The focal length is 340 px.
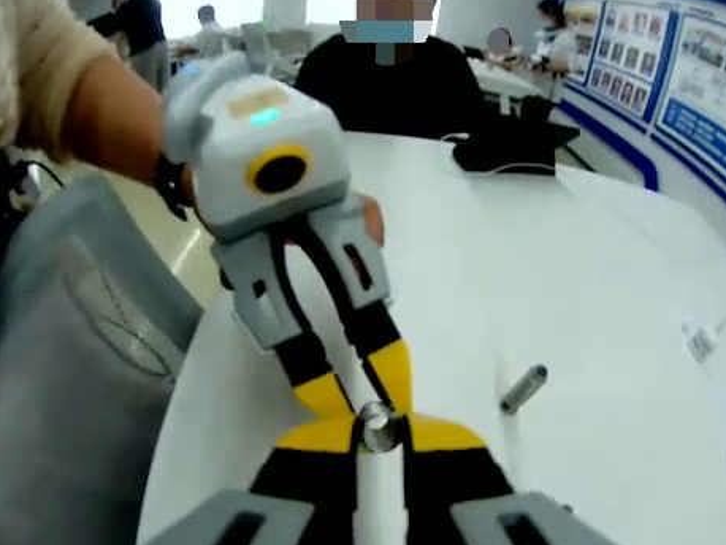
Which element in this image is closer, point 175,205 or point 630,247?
point 175,205

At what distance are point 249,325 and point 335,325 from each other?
0.136 meters

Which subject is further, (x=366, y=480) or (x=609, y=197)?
(x=609, y=197)

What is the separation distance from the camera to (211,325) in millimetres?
276

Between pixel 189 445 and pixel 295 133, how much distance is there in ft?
0.718

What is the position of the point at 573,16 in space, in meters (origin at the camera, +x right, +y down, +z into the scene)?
(2.373, -2.933, 2.389)

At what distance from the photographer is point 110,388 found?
0.212 m

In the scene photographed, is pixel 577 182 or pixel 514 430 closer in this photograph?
pixel 514 430

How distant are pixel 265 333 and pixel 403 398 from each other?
0.241ft

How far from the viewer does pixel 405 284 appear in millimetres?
331

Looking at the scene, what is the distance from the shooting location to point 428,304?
312mm

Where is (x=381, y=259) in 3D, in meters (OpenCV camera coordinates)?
(0.009, -0.007, 0.174)

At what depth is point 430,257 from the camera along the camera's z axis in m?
0.364

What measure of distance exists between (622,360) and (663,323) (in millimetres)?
128

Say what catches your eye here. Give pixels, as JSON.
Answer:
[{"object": "seated person", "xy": [385, 57]}]

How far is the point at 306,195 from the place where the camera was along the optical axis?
6.24 inches

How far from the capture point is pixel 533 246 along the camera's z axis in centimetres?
39.6

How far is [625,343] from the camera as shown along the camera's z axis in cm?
28.1
